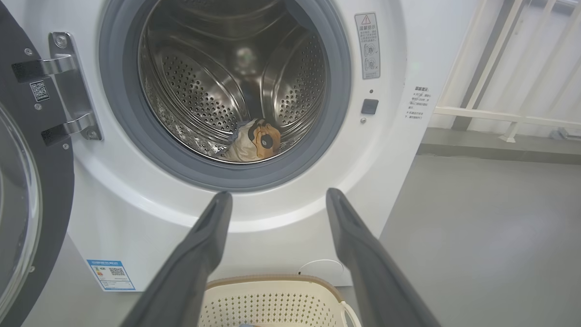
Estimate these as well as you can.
Which one is more in the foreground, the spot at x=89, y=8 or the spot at x=447, y=96?
Options: the spot at x=89, y=8 | the spot at x=447, y=96
Answer: the spot at x=89, y=8
Estimate depth: the spot at x=143, y=90.
Options: 20 cm | 61 cm | 35 cm
Answer: 35 cm
What's the distance from my viewpoint to the spot at x=98, y=218?
Options: 36 cm | 22 cm | 9 cm | 14 cm
Answer: 36 cm
Depth reading at the spot at x=102, y=142?
Options: 20 cm | 31 cm
Answer: 31 cm
How far off is the spot at x=170, y=142 from whoever took this picture?
Options: 18 cm | 38 cm
Answer: 38 cm
The spot at x=275, y=79 is how far from the camera?
Options: 55 cm | 31 cm
Answer: 55 cm
